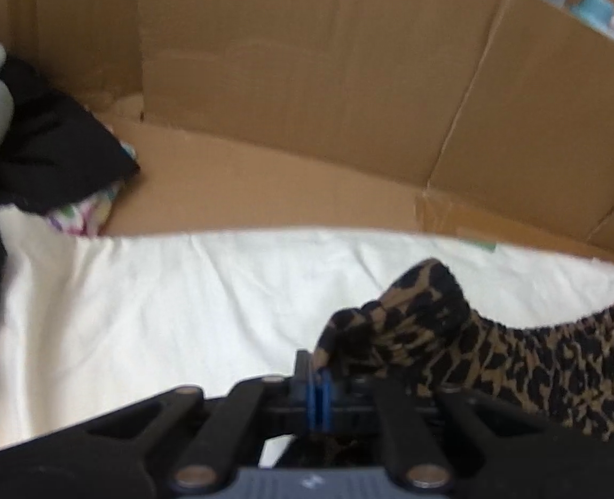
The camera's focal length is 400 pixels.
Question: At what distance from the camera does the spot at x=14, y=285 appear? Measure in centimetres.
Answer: 18.0

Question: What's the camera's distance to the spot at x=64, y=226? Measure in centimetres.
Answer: 22.4

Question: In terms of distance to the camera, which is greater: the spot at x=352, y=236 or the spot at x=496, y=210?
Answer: spot at x=496, y=210

